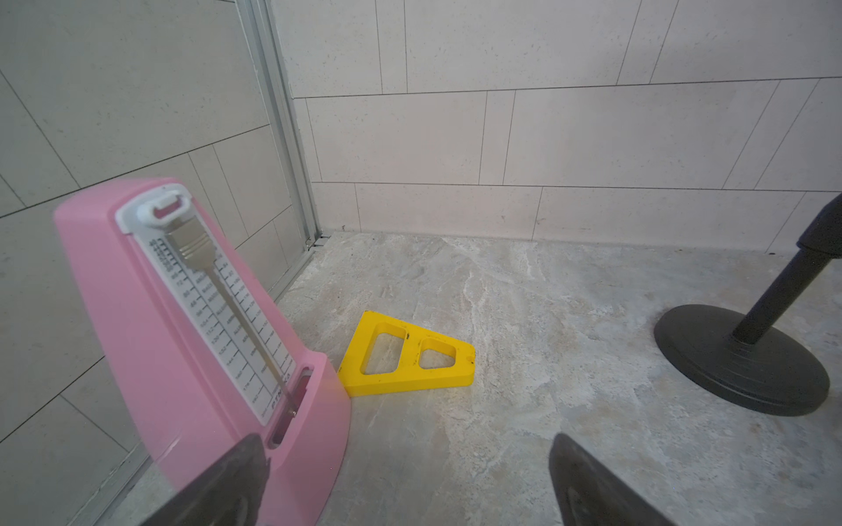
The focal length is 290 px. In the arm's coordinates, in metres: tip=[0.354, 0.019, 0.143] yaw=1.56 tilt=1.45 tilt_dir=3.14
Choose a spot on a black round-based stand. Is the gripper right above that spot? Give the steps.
Black round-based stand: pixel (729, 351)
Where the gripper would land: below the image
Error right in the image ≈ 0.280 m
Error up in the image ≈ 0.132 m
Image right, in the arm's axes = (cos(yaw), sin(yaw)) = (cos(1.56), sin(1.56)) = (0.011, 1.000)
Image up, in the arm's axes = (-sin(yaw), cos(yaw)) = (-1.000, 0.011)
Move = error right × image right + error up × image up = 0.280 × (0.011, 1.000) + 0.132 × (-1.000, 0.011) = (-0.129, 0.281) m
New position = tip + move = (0.354, 0.019) + (-0.129, 0.281) = (0.225, 0.300) m
Distance to move = √((-0.129)² + 0.281²) = 0.309 m
Lined up (within 0.02 m)? 0.309 ≥ 0.02, so no
